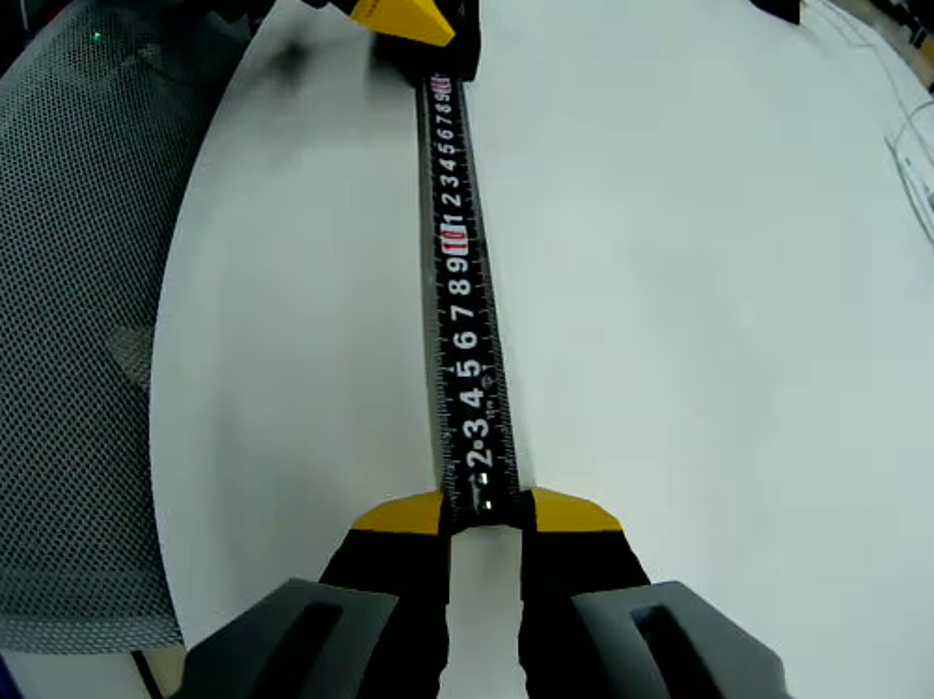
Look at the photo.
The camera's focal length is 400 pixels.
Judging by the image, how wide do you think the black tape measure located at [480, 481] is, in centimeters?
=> 2.3
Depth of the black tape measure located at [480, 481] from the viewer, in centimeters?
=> 10.7
